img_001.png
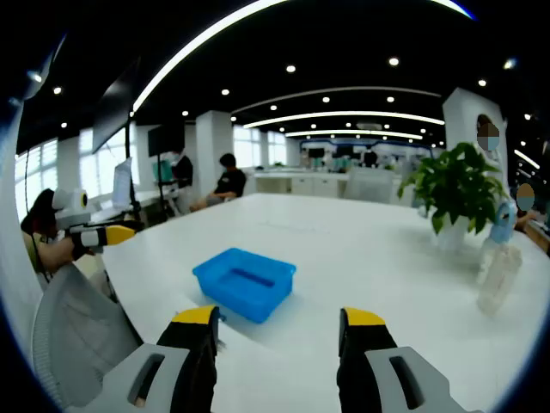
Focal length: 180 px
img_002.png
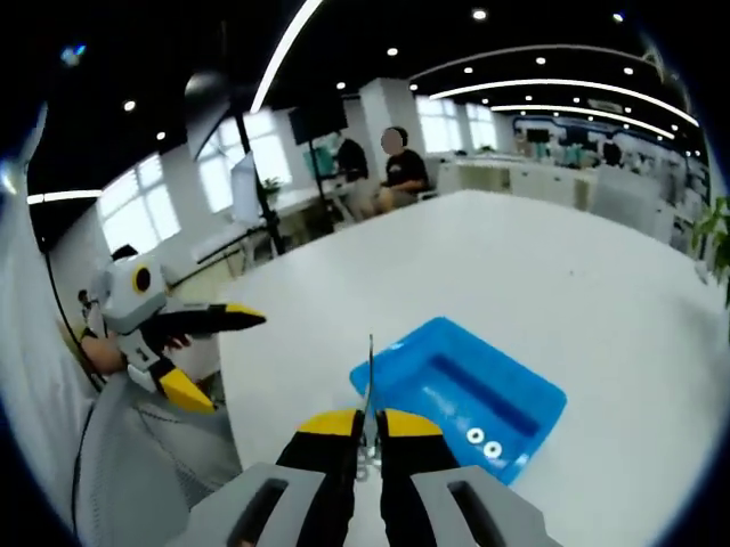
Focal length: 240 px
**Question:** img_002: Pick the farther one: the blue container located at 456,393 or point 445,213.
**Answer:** point 445,213

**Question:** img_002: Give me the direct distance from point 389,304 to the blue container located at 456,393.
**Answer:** around 19.8 centimeters

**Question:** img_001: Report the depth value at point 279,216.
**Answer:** around 81.8 centimeters

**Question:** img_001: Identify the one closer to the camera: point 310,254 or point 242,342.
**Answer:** point 242,342

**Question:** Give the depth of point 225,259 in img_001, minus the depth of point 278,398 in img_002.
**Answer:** 12.2 centimeters

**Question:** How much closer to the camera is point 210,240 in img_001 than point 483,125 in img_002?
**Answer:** 396.5 centimeters

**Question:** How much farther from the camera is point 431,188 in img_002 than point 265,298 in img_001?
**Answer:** 177.7 centimeters

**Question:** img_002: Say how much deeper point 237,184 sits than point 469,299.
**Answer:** around 39.8 centimeters

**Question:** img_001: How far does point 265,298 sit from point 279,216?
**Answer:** around 58.5 centimeters

